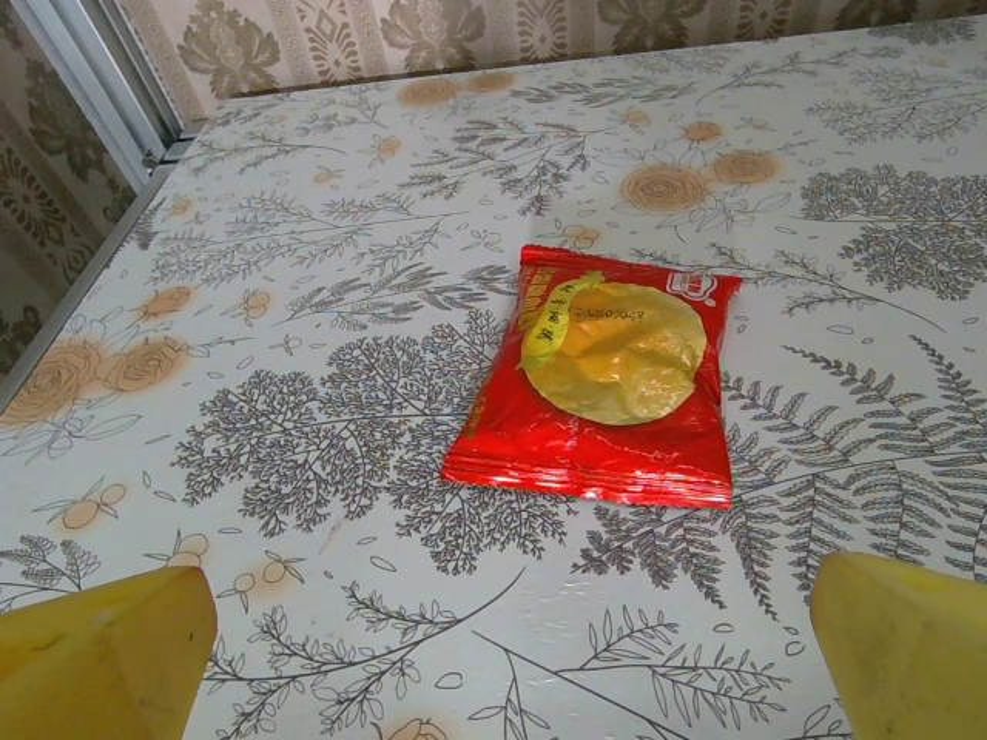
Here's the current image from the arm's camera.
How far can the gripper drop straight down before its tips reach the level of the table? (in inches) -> 3in
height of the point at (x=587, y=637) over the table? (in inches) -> 0in
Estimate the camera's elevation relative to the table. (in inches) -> 7in
